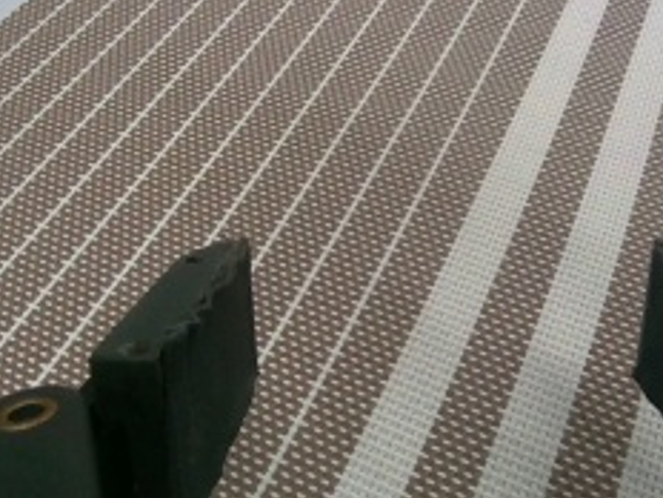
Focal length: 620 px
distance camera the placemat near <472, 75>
around 16.3 cm
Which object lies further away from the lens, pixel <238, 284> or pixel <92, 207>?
pixel <92, 207>
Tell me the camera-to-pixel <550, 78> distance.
around 16.0 cm
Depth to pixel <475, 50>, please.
around 16.9 cm
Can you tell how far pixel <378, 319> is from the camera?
around 12.8 cm
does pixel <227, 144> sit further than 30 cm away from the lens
no
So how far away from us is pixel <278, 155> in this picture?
around 15.4 cm
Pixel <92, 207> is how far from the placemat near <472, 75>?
around 10.1 cm
